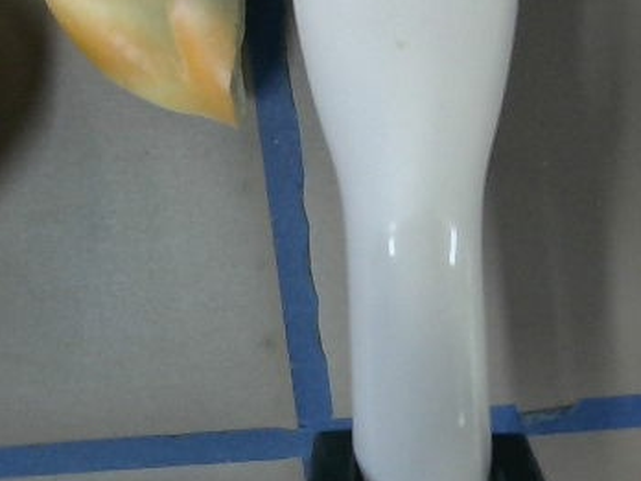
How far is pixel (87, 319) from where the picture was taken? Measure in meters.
0.232
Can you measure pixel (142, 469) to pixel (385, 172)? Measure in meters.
0.140
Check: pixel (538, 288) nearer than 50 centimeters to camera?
Yes.
